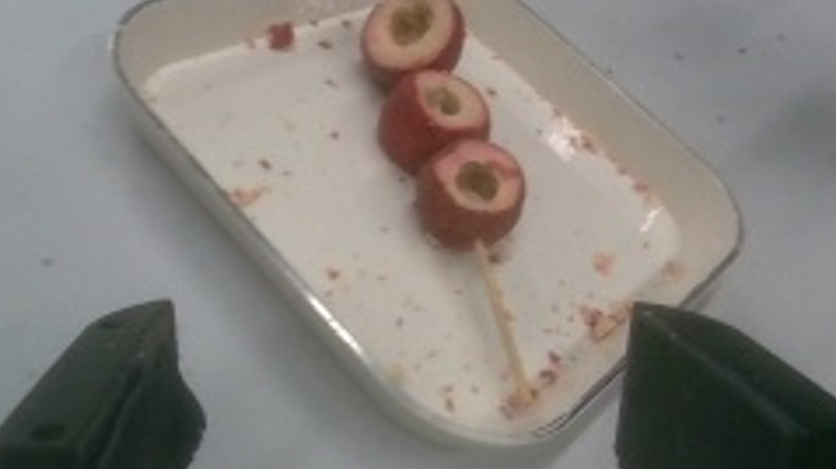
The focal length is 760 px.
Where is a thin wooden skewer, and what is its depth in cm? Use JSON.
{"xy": [480, 253], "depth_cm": 20.2}
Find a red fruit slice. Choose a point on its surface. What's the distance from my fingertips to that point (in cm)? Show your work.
Where the fingertips would meet: pixel (390, 359), depth ≈ 11.4 cm
Red fruit slice: pixel (435, 110), depth ≈ 21.7 cm
Forward = object depth - fingertip depth = 21.7 - 11.4 = 10.3 cm
Right of the fingertips ≈ 2.2 cm
Down from the fingertips ≈ -6.4 cm
Distance = √(forward² + right² + down²) = √(10.3² + 2.2² + (-6.4)²) = 12.3 cm
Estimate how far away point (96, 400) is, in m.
0.076
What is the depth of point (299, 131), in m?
0.213
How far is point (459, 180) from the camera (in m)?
0.199
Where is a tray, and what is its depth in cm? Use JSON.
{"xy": [257, 113], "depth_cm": 21.2}
